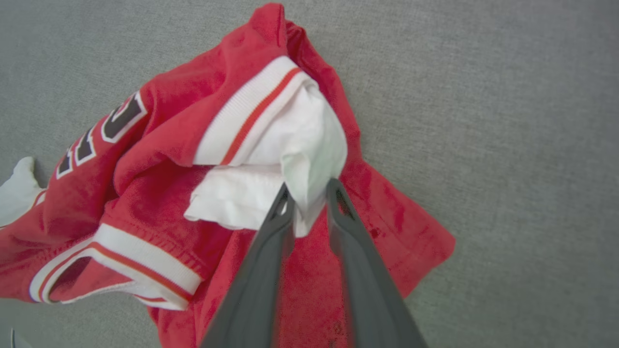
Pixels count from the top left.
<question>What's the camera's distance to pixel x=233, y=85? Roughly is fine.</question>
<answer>About 97 mm</answer>
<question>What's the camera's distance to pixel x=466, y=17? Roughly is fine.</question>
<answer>About 157 mm</answer>
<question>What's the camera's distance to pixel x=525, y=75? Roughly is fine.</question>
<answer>About 142 mm</answer>
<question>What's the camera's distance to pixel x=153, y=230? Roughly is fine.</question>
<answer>About 115 mm</answer>
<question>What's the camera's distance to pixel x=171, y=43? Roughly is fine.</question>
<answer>About 196 mm</answer>
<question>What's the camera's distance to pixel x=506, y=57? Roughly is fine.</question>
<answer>About 147 mm</answer>
